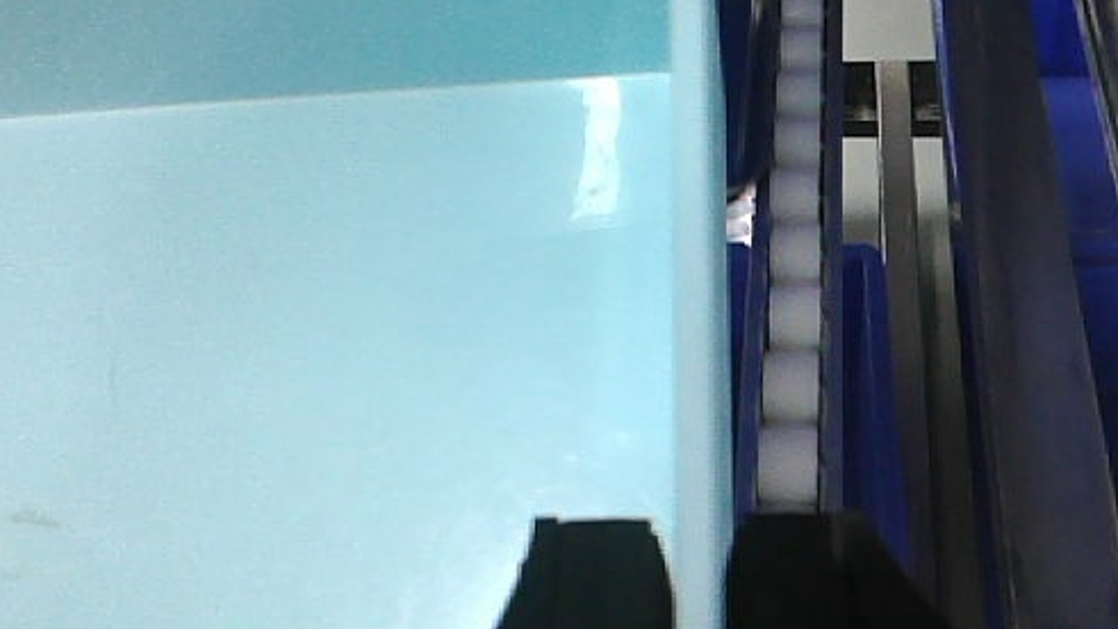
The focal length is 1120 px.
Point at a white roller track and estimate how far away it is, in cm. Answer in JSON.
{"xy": [788, 454], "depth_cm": 42.9}
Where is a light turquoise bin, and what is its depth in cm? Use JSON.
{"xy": [342, 181], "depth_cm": 22.4}
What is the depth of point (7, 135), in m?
0.242
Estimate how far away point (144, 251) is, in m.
0.222
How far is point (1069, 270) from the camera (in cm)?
44.6
